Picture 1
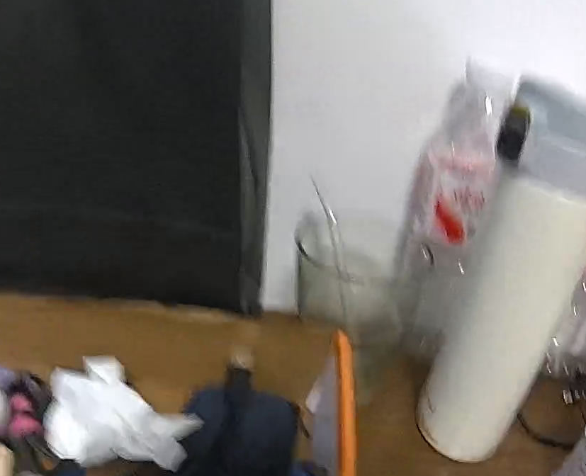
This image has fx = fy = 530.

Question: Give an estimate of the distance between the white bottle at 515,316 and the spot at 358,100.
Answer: ~7.2 in.

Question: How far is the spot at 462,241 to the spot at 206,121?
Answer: ~7.1 in.

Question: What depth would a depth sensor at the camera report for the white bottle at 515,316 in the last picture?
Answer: ~10.3 in.

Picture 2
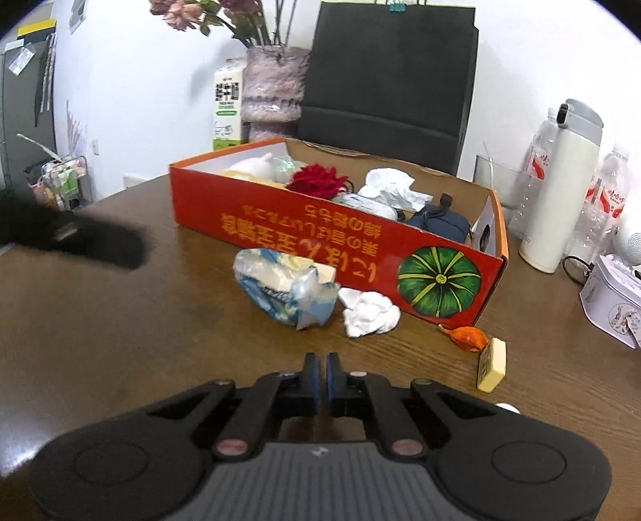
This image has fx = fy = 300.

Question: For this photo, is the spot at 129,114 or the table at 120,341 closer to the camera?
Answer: The table at 120,341.

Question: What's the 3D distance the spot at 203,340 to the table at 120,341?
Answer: ~2.5 in.

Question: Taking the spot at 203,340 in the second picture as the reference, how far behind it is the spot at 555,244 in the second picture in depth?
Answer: ~4.3 in.

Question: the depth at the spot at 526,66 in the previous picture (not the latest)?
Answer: ~13.3 in.

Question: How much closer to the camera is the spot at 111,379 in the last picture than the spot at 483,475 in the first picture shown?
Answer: 6.3 in.

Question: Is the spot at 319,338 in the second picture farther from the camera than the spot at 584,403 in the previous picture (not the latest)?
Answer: No.

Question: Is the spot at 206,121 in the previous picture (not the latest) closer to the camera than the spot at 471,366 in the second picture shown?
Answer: No.

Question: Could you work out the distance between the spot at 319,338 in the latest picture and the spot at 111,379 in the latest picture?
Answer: ~5.5 in.

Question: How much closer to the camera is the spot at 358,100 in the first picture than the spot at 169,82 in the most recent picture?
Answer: 11.5 in.

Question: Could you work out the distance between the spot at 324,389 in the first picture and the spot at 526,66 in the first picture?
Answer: ~10.4 in.

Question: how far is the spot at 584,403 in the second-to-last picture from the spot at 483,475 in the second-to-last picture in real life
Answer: ~5.2 in.

